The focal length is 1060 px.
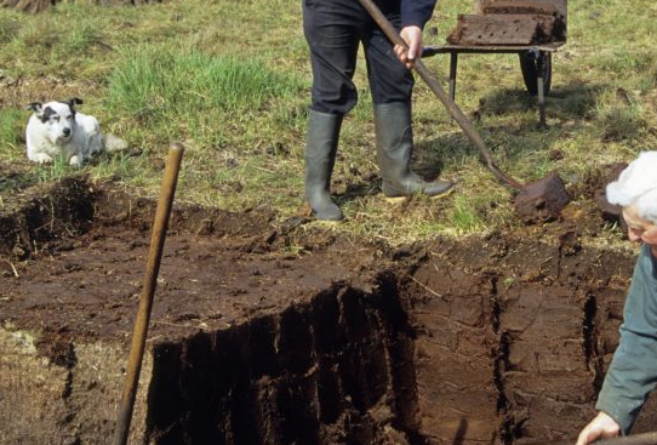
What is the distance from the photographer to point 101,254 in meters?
5.92

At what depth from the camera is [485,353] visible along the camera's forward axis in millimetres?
5557

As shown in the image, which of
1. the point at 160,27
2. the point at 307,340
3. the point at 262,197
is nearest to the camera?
the point at 307,340

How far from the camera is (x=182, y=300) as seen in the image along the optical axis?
17.0 feet

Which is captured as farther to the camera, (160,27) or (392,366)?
(160,27)

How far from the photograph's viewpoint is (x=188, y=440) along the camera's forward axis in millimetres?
4823

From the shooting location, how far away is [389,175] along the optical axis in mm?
6163

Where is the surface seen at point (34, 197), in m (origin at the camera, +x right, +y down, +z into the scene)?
(-1.63, -0.15, 6.14)

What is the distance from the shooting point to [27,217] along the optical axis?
19.7 ft

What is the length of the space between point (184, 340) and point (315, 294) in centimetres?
76

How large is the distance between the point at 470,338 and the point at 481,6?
4.27 metres

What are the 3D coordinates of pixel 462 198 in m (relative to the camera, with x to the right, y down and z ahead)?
(0.76, -0.14, 5.94)

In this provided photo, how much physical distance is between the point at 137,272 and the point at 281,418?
44.1 inches

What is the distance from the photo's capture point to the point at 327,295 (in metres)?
5.31

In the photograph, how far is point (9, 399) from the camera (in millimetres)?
5094

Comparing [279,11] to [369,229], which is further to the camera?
[279,11]

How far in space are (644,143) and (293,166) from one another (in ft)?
7.73

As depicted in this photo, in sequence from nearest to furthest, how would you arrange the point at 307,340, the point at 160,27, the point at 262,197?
the point at 307,340 < the point at 262,197 < the point at 160,27

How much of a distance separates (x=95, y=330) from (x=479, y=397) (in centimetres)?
203

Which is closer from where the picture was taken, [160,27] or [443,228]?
[443,228]

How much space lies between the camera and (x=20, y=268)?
18.7 feet

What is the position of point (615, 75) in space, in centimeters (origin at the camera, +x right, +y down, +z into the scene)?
(253, -129, 912)

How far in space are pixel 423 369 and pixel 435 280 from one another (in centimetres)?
51
